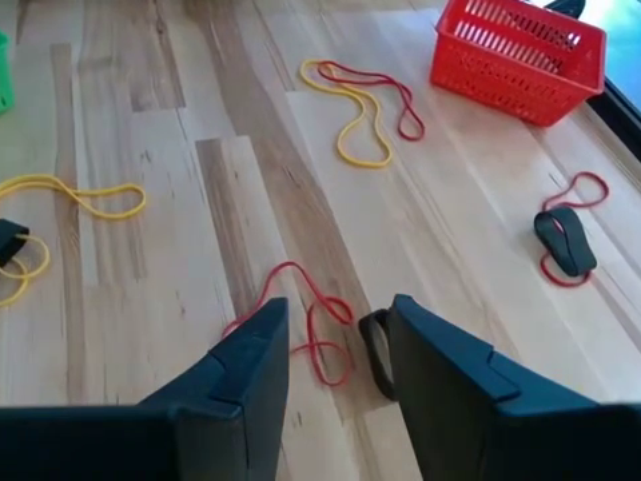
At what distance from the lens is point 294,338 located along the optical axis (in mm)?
270

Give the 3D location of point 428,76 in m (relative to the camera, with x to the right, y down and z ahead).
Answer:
(0.108, -0.165, 0.440)

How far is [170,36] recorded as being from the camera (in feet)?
1.331

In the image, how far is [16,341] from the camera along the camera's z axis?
0.237m

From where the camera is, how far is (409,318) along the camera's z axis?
0.090 meters

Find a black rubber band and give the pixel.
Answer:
(371,346)

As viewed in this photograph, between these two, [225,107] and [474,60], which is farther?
[474,60]

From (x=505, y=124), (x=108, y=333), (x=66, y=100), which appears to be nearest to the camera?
(x=108, y=333)

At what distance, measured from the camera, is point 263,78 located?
39.6cm

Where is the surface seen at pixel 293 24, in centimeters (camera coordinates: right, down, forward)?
(-2.9, -22.5, 44.9)

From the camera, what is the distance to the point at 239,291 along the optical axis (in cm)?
27.9

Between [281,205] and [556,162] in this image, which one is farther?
[556,162]

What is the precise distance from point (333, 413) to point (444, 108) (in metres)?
0.301

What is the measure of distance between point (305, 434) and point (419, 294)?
12.2 centimetres

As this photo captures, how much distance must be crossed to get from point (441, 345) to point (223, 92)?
351 mm

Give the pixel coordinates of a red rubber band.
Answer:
(313, 344)

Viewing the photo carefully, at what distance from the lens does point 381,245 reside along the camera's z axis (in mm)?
320

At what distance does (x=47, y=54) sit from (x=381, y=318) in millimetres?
360

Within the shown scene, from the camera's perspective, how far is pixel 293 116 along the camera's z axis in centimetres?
37.6
